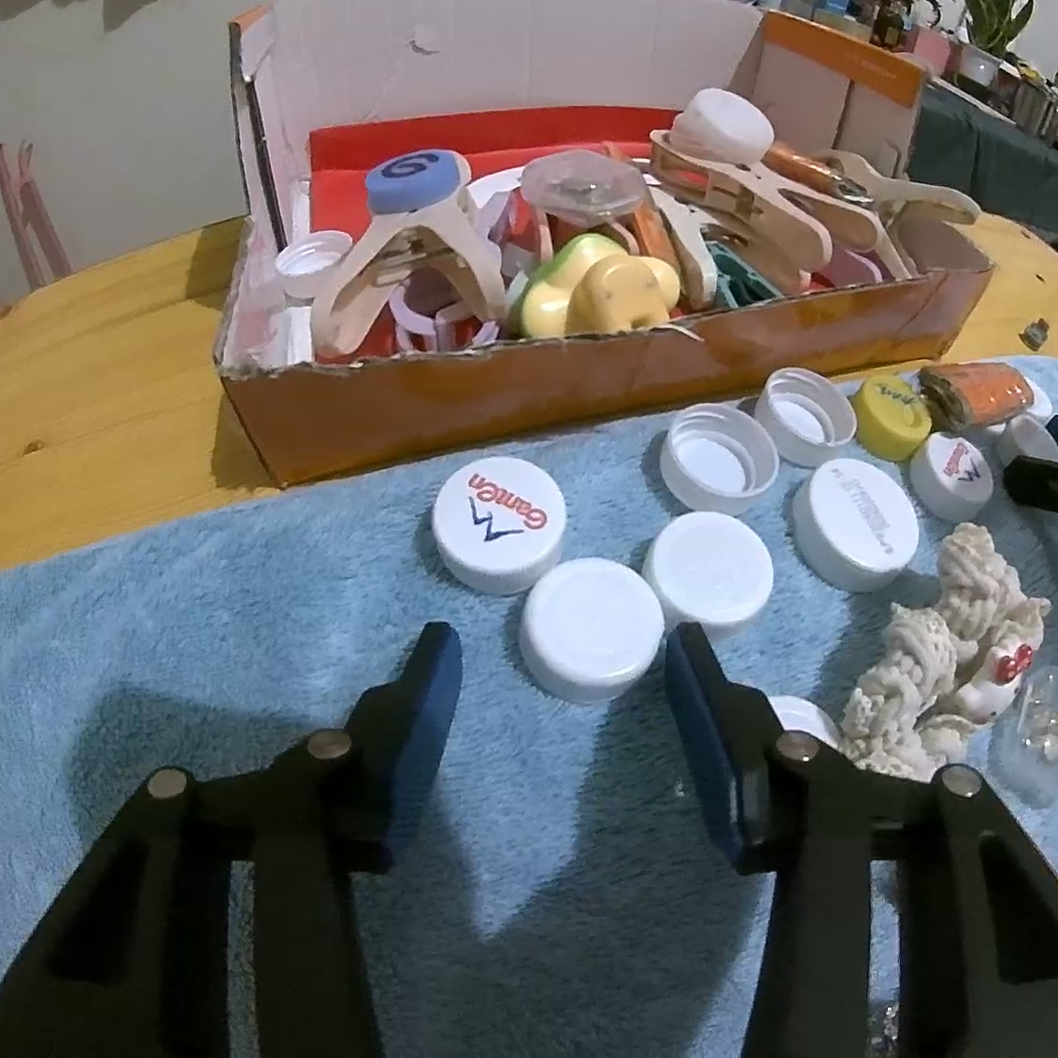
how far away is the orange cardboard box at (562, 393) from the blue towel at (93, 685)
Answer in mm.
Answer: 148
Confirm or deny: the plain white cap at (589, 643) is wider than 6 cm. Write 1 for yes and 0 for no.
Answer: 0
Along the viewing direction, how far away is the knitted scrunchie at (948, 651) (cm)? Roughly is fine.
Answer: 11
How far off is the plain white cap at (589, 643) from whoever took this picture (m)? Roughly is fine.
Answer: 0.12
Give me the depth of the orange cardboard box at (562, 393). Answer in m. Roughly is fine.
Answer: 0.15
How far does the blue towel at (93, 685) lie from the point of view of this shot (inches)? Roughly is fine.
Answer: 4
